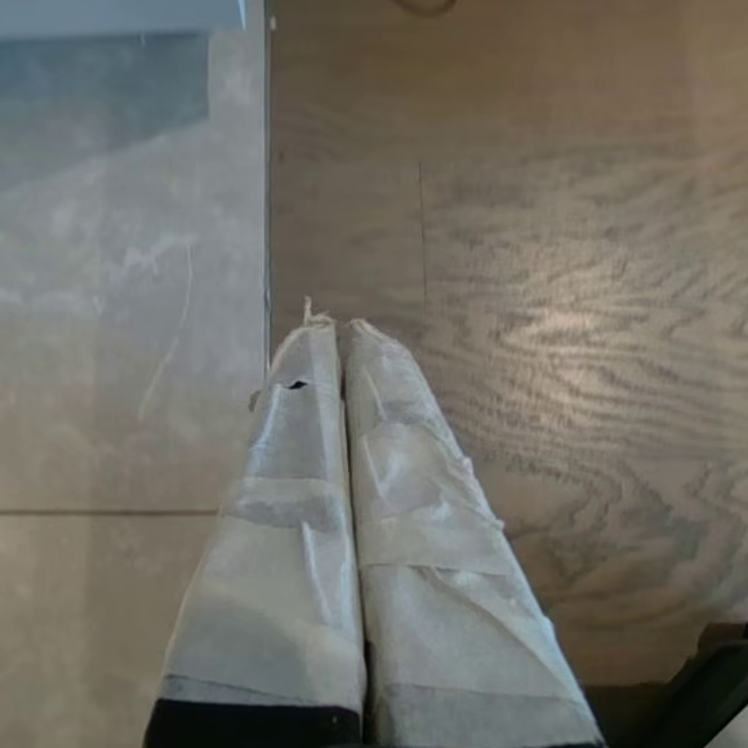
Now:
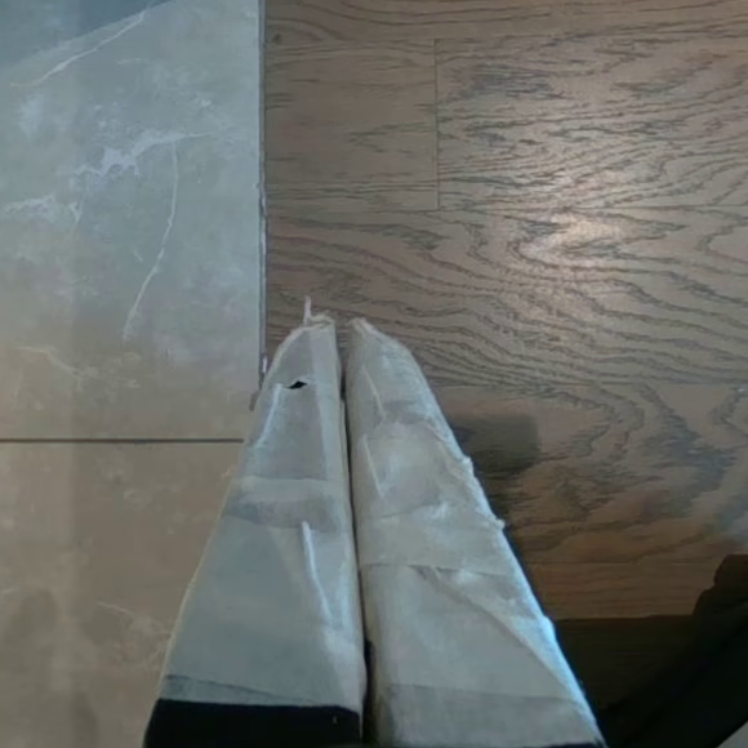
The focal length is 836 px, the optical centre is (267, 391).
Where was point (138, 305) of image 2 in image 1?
[153, 387]
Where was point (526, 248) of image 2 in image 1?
[506, 337]
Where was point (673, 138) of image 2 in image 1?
[633, 243]
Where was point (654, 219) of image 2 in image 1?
[620, 312]
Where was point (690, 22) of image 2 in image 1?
[641, 144]
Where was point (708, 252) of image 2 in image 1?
[671, 341]
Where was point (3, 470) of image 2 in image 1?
[22, 539]
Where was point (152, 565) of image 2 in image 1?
[161, 632]
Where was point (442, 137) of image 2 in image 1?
[428, 240]
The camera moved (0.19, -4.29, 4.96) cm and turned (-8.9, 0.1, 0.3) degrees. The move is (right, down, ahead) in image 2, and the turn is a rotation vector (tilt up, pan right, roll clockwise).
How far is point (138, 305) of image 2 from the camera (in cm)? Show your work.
Match in image 1: (153, 387)
Lens distortion: small
Without the rotation = (153, 387) rotated by (8.9, -0.1, -0.3) degrees = (150, 257)
Shift in y = 257 - 305 = -48 px
Pixels from centre = 257 - 391 = -134 px
Depth = (focal length · move down - pixels from centre · move ahead) / shift = (836 · (-4.29) - (-134) · 4.96) / (-48) = (-3586.44 - (-664.64)) / (-48) = -2921.8 / (-48) = 60.9 cm
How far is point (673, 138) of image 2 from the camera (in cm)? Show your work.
Match in image 1: (633, 243)
Lens distortion: small
Without the rotation = (633, 243) rotated by (8.9, -0.1, -0.3) degrees = (645, 102)
Shift in y = 102 - 138 = -36 px
Pixels from centre = 102 - 391 = -289 px
Depth = (focal length · move down - pixels from centre · move ahead) / shift = (836 · (-4.29) - (-289) · 4.96) / (-36) = (-3586.44 - (-1433.44)) / (-36) = -2153 / (-36) = 59.8 cm
